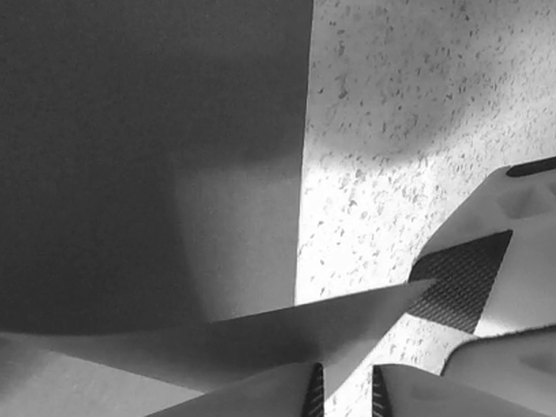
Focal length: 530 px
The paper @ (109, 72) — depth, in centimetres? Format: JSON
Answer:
{"result_cm": 8.5}
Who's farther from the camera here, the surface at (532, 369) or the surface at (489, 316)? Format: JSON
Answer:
{"result": "surface at (489, 316)"}
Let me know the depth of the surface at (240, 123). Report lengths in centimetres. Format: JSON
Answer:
{"result_cm": 11.0}
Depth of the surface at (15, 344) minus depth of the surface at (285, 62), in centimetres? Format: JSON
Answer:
{"result_cm": -2.2}
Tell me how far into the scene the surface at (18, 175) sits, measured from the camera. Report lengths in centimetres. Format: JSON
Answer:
{"result_cm": 8.1}
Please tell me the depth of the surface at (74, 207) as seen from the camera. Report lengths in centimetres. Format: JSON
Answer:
{"result_cm": 8.9}
